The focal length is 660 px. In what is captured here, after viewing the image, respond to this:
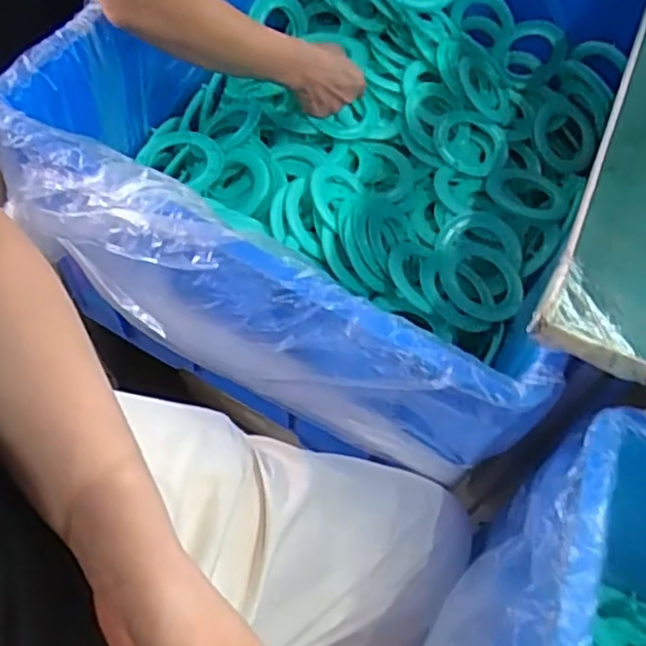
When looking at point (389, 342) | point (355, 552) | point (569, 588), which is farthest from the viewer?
point (355, 552)

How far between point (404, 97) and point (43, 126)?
1.714ft

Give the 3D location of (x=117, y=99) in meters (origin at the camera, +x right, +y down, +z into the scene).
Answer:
(-0.225, -0.244, 0.698)

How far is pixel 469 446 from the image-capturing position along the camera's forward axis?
58.9 centimetres

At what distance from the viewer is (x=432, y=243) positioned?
0.843 m

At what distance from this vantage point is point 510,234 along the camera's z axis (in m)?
0.860

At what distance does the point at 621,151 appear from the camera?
1.665ft

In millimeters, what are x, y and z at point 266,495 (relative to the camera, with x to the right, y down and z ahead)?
(-44, 129, 509)

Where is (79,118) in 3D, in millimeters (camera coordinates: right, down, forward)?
(-252, -212, 659)

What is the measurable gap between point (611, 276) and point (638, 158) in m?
0.106

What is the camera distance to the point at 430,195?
89.1cm

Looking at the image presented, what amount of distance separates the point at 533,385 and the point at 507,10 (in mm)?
716

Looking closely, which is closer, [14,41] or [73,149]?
[73,149]

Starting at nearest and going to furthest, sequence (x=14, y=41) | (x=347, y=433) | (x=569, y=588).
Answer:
(x=569, y=588)
(x=347, y=433)
(x=14, y=41)

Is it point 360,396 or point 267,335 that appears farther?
point 360,396

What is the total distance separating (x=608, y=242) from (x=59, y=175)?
44.1 cm

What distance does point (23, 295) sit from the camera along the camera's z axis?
354 millimetres

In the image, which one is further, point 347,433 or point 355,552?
point 347,433

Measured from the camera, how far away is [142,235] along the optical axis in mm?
518

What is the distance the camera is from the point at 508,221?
875 millimetres

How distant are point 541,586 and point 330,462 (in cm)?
21.3

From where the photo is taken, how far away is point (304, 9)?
0.945m
